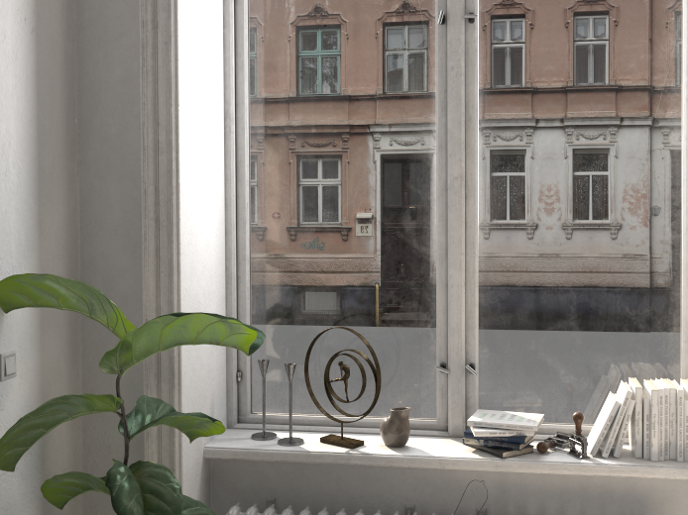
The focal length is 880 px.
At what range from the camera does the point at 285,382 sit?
11.3 ft

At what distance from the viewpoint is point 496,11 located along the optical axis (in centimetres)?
320

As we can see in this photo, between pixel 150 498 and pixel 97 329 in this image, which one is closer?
pixel 150 498

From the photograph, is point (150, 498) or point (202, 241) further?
point (202, 241)

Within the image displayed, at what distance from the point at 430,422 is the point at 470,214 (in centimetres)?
80

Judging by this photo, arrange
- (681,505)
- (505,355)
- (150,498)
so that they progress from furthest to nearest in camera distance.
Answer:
(505,355) > (681,505) > (150,498)

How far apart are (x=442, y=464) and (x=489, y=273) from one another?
72cm

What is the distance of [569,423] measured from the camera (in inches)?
128

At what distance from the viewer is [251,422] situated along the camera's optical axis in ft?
11.4

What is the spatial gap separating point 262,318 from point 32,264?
3.20 feet

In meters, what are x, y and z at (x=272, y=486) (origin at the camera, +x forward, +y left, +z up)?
(3.23, 0.26, -0.83)

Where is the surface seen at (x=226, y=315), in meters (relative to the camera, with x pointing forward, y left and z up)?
(3.43, 0.45, -0.22)

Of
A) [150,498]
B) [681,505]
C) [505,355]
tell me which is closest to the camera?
[150,498]

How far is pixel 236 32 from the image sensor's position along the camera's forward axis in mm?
3375

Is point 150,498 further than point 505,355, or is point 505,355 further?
point 505,355

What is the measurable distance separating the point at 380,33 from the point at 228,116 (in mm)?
661

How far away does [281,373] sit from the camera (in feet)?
11.3

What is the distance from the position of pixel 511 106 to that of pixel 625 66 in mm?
429

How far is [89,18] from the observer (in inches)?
117

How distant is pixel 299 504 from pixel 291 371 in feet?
1.57

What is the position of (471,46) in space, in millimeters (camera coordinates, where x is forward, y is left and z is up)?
(3207, -471, 782)

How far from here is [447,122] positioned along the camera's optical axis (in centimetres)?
322

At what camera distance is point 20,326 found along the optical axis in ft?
8.82
